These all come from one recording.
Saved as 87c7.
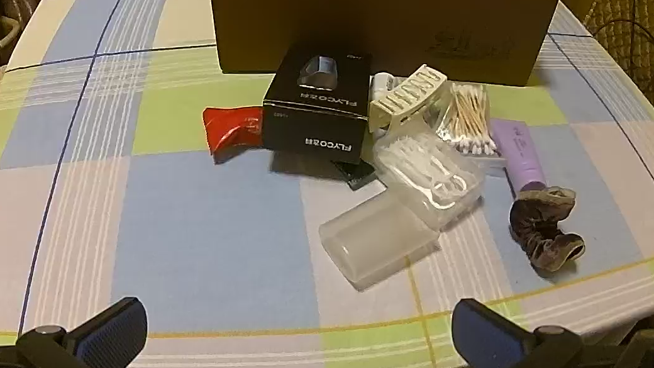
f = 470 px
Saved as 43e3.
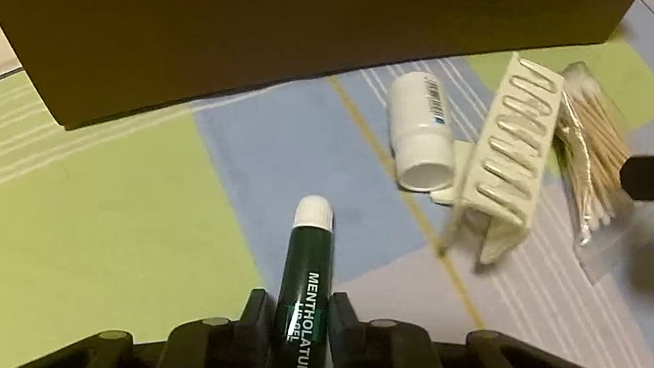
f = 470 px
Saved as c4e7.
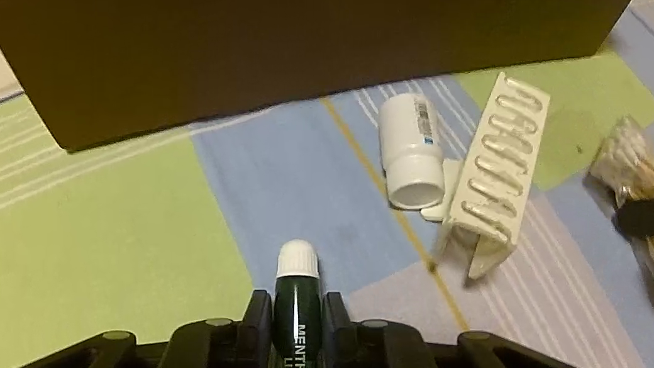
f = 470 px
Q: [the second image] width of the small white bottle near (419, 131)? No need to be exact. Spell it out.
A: One inch
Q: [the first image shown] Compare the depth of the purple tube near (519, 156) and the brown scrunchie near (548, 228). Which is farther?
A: The purple tube
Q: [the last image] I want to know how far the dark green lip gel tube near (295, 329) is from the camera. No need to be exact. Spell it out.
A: Five inches
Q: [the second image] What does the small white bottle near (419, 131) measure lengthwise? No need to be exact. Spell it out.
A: Two inches
